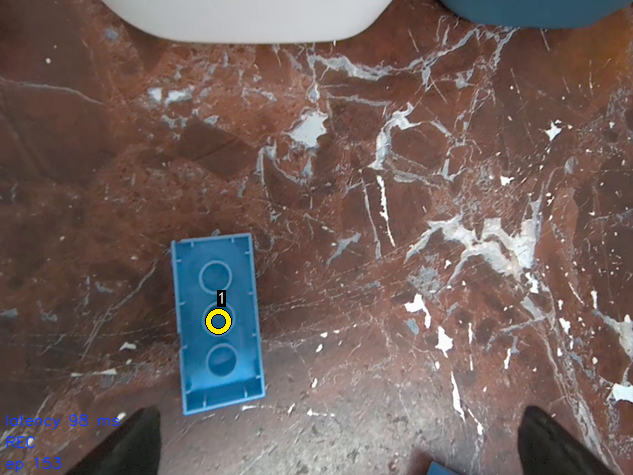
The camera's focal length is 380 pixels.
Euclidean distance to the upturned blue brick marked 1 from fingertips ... 8.0 cm
